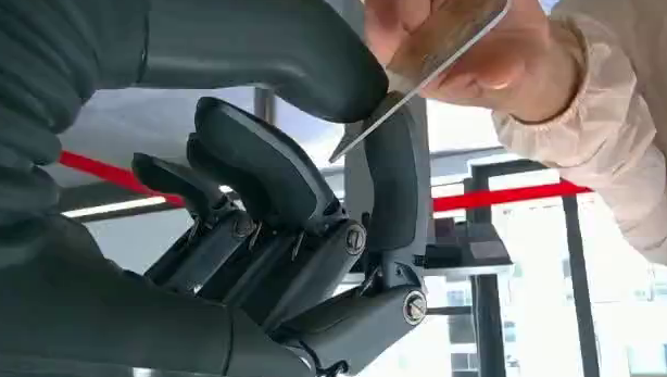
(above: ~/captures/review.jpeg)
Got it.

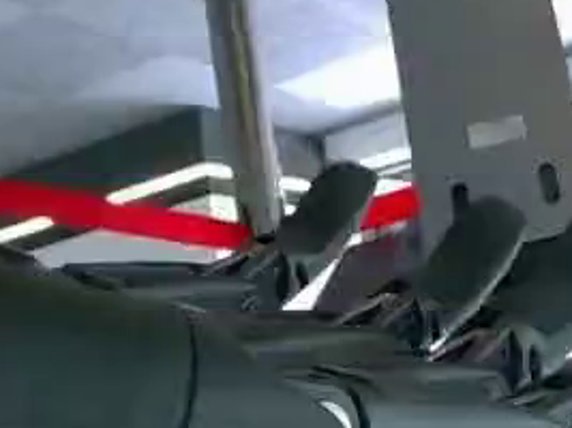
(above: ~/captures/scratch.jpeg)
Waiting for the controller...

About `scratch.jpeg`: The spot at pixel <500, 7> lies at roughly 106cm from the camera.
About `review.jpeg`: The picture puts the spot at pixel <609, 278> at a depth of 294cm.
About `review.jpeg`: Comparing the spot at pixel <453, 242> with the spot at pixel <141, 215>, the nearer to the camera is the spot at pixel <453, 242>.
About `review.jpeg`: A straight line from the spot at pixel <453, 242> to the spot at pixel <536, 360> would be 254cm long.
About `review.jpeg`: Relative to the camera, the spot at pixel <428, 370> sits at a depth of 342cm.
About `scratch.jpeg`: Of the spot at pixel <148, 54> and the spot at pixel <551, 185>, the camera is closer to the spot at pixel <551, 185>.
